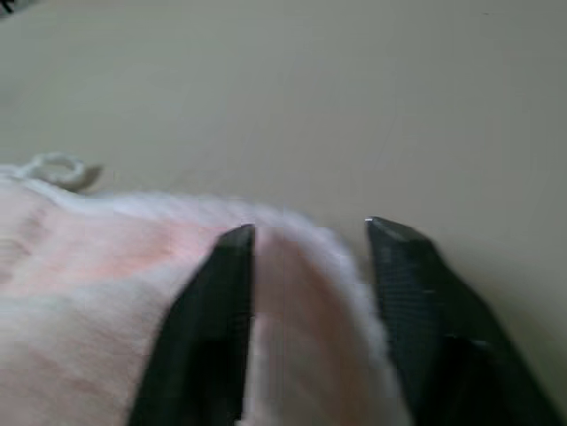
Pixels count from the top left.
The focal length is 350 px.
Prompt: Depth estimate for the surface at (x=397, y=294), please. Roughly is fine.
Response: 3 inches.

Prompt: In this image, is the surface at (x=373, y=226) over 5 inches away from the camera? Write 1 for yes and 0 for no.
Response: 0

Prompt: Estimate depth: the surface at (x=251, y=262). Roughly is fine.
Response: 3 inches.

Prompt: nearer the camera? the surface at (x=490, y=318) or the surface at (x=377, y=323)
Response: The surface at (x=490, y=318).

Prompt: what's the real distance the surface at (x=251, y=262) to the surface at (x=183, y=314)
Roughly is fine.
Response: 1 inch.

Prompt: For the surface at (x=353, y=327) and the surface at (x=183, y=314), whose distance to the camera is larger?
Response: The surface at (x=353, y=327).

